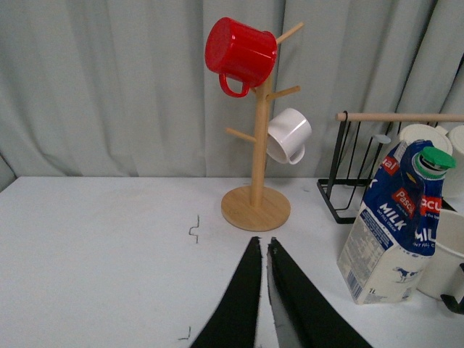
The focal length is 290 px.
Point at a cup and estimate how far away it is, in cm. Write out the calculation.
Location: (288, 130)
Endpoints: (278, 162), (296, 110)
Apparent size = sqrt((296 - 278)^2 + (162 - 110)^2) = 55 px
True size: about 8.9 cm
Depth = focal length * true size / apparent size = 290 * 8.9 / 55 = 46.9 cm
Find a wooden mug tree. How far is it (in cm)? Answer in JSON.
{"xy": [257, 208], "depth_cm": 50.9}
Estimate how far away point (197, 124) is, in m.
0.531
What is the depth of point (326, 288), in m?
0.382
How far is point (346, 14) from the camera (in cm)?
42.8
